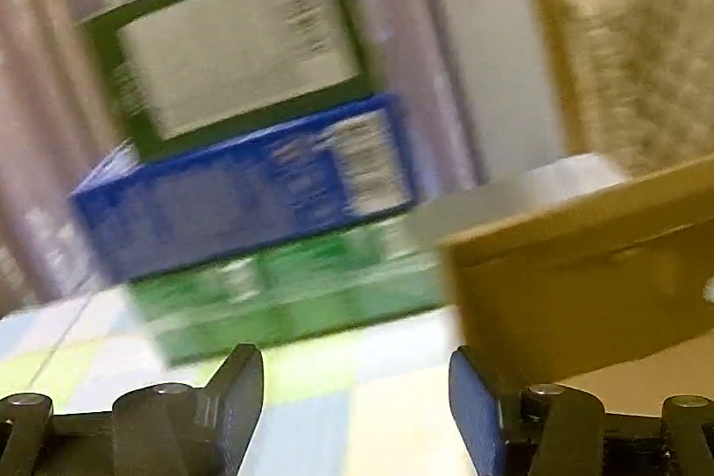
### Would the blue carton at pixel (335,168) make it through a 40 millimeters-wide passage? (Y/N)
N.

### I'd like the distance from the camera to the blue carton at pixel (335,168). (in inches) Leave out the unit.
19.4

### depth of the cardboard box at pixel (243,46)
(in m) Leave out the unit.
0.459

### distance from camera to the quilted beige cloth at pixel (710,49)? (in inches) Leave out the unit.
24.0

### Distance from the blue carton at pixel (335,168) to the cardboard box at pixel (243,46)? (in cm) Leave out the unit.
11.4

